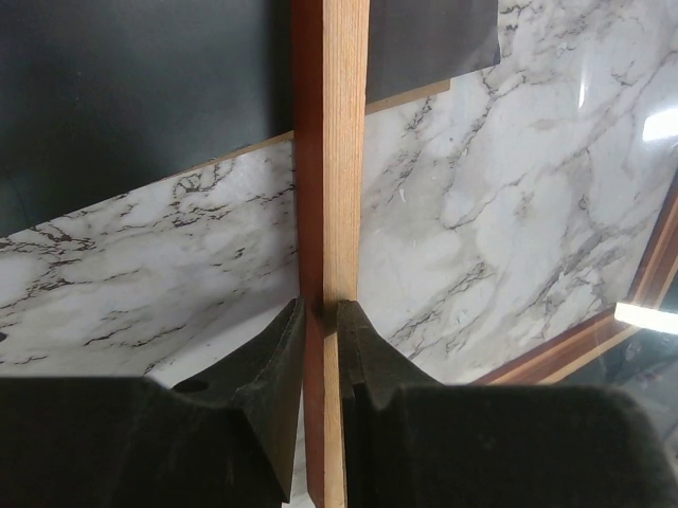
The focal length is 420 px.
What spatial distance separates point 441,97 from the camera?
0.528ft

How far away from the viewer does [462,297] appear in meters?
0.224

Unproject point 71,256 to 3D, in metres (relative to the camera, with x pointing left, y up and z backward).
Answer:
(0.075, 0.001, -0.115)

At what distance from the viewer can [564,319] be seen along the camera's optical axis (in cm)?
30.6

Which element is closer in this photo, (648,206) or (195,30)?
(195,30)

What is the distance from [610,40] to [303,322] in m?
0.206

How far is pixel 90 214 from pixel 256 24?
0.069m

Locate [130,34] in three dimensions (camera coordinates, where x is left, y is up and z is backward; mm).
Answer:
(50, 54, -98)

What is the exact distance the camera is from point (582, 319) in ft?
1.066

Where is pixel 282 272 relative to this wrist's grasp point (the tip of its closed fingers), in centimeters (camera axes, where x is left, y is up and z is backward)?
(1.6, 1.4, -0.6)

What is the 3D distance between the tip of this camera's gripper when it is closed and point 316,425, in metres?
0.062

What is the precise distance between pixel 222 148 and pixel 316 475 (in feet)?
0.514

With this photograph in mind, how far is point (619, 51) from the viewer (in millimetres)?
210

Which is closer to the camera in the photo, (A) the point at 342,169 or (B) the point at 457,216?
(A) the point at 342,169

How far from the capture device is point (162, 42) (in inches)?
4.03

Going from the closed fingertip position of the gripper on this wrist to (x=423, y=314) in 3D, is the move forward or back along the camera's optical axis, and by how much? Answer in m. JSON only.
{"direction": "forward", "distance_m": 0.063}

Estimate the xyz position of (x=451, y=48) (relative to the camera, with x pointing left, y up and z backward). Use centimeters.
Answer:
(-4.0, 7.7, -14.9)

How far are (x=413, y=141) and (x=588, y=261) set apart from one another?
0.199 m

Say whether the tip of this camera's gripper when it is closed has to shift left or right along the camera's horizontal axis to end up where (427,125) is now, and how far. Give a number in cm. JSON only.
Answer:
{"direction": "right", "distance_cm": 4.0}

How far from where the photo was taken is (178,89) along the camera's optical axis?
0.356ft

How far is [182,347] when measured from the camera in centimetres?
14.5

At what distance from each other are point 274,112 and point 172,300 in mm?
69

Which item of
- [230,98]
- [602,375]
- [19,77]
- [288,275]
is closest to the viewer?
[19,77]

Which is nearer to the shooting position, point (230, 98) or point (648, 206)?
point (230, 98)

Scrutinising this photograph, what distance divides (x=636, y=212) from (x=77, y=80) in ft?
1.123

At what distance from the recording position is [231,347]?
0.513ft

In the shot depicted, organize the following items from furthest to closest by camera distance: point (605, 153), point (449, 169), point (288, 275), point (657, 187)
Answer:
1. point (657, 187)
2. point (605, 153)
3. point (449, 169)
4. point (288, 275)
